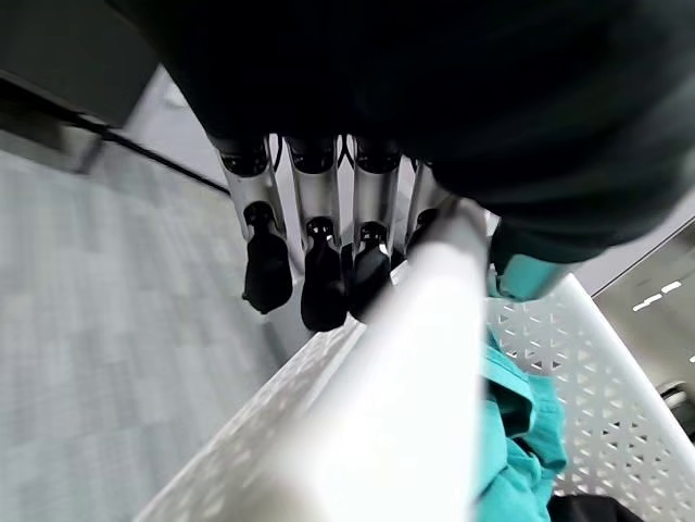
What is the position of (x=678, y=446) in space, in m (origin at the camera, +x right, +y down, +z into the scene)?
(0.203, 0.103, 0.211)

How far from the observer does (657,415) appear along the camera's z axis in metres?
0.212

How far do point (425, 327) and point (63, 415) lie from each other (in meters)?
0.810

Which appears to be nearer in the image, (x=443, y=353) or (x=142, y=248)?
(x=443, y=353)

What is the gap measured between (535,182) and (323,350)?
0.101m

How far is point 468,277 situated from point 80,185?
1319 mm

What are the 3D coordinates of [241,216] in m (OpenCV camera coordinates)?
(-0.038, -0.022, 0.115)

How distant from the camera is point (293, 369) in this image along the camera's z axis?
14.4 cm

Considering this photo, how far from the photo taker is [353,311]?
4.40 inches

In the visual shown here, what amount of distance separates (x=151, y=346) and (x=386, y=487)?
0.957 m

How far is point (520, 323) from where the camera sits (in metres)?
0.229

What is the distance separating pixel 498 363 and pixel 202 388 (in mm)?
855

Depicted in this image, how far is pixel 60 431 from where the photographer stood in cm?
60.1

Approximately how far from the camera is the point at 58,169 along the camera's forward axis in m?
1.015

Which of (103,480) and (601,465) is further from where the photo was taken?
(103,480)

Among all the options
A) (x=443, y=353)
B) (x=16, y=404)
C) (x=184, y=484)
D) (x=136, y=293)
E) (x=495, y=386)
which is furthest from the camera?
(x=136, y=293)

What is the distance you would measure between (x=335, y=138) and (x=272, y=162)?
2.5 centimetres

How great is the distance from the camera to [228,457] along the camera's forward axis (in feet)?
0.349

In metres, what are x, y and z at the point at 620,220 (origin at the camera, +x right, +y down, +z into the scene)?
(0.050, -0.011, 0.064)

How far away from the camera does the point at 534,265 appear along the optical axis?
8.5cm

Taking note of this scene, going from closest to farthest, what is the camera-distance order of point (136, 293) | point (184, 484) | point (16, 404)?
point (184, 484) → point (16, 404) → point (136, 293)

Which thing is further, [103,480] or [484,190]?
[103,480]

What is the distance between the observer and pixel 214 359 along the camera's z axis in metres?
0.962
